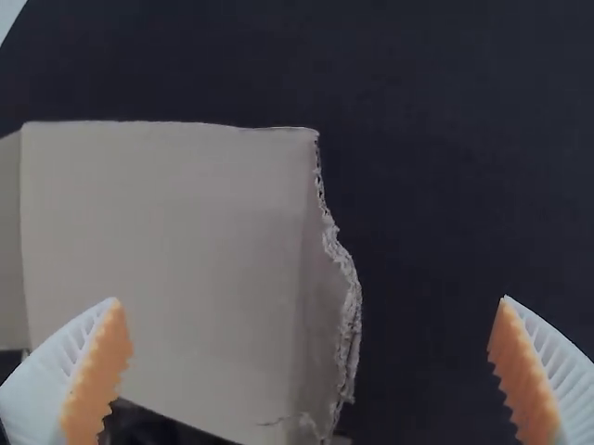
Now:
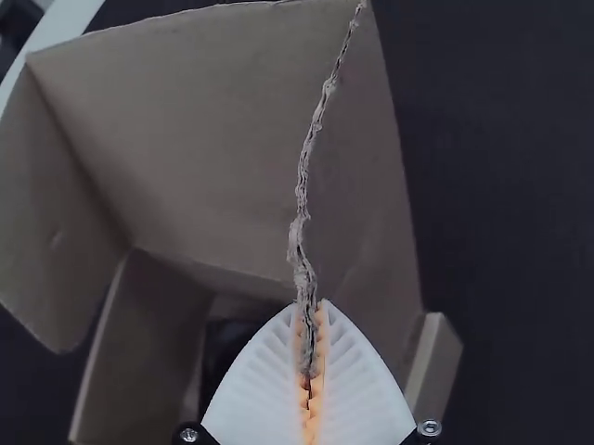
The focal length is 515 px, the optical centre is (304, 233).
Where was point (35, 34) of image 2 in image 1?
out of view
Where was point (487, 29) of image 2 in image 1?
[399, 62]
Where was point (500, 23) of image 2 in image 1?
[416, 54]
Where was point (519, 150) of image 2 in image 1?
[423, 222]
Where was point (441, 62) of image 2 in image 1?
[342, 107]
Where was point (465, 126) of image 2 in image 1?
[364, 191]
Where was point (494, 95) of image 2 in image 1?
[400, 150]
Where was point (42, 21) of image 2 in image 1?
out of view
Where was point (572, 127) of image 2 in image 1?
[489, 192]
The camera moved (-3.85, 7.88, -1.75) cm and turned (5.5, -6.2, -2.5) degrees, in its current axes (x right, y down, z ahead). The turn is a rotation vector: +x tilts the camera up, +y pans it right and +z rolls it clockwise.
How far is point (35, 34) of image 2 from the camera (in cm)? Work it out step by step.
Same point in image 1: out of view, so can't triangulate
Depth ≈ 74.6 cm
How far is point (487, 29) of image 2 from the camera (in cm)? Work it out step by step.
Same point in image 1: (399, 62)
Lens distortion: too large to triangulate
Depth ≈ 34.9 cm
